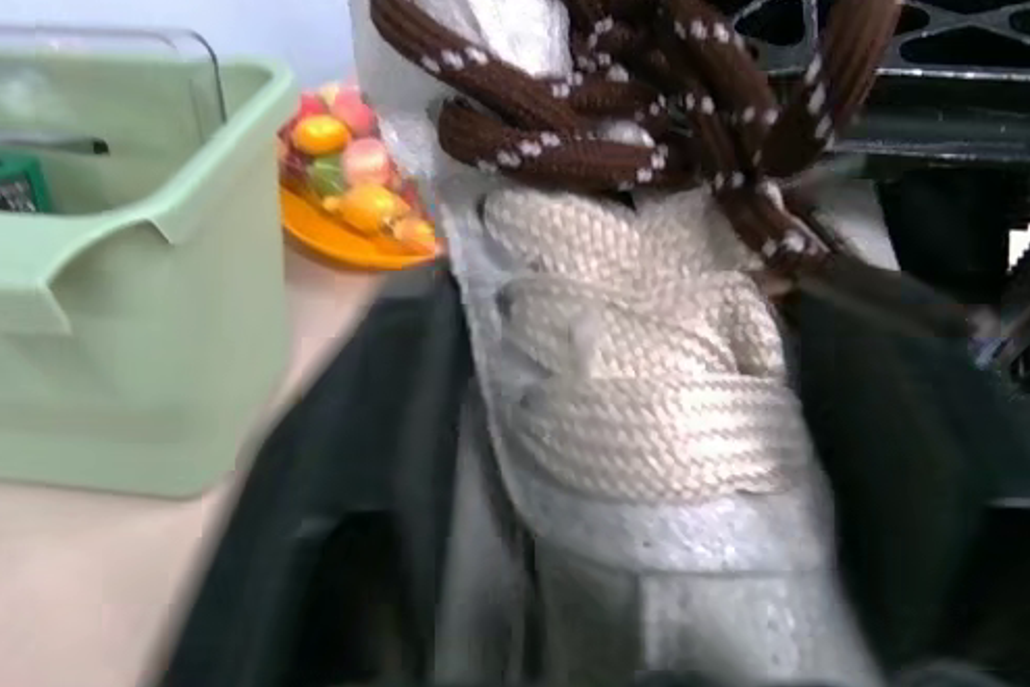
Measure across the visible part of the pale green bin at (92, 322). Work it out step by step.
Physical size ≈ 17.1 cm
Opposite edges: (88, 486), (99, 55)
Size in pixels = √((99 − 88)² + (486 − 55)²) = 431 px
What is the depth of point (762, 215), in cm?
8.3
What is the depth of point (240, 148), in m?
0.296
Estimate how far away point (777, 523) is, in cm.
7.0
